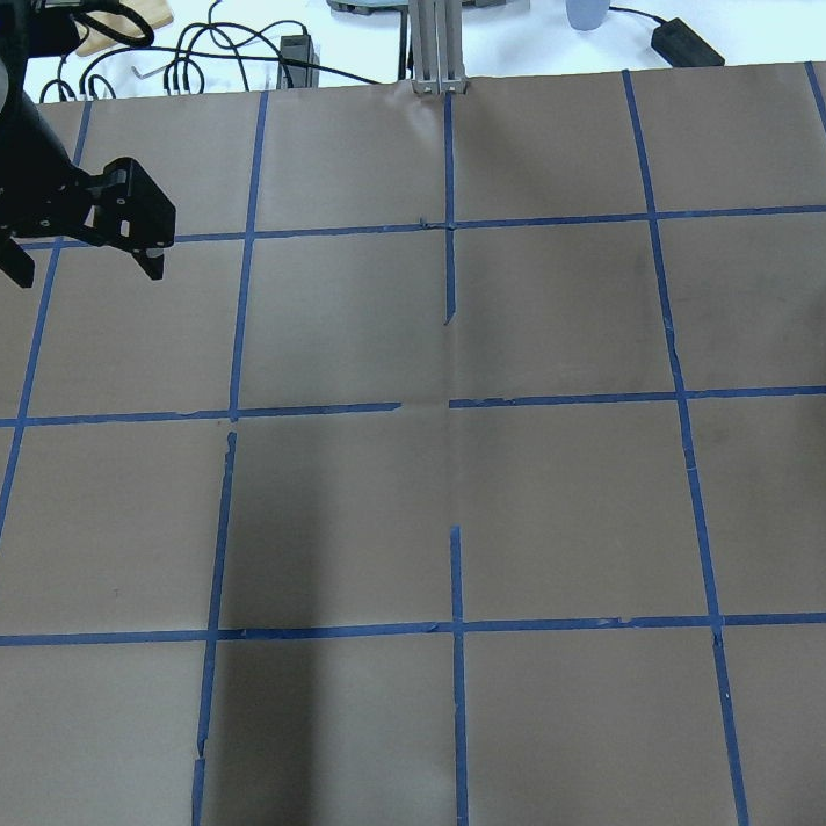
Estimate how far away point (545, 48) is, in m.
1.205
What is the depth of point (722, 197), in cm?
98.0
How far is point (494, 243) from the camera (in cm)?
96.8
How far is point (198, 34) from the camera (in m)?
1.214
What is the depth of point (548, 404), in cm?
87.6
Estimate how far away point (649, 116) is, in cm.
103.8
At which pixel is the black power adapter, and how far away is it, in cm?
(674, 41), 116.4 cm
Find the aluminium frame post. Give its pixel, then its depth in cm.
(437, 31), 97.7 cm
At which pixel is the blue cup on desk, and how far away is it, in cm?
(586, 15), 119.1 cm
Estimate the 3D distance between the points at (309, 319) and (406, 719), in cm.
45.3
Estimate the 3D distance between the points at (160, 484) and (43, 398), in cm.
18.0
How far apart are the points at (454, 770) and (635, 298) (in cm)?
53.9
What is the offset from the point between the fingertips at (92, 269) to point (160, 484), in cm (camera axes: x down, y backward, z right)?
17.4, -30.2, -5.5
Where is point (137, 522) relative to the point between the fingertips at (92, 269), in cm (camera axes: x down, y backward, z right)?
21.3, -28.3, -7.2
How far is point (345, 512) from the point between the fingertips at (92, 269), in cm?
37.0
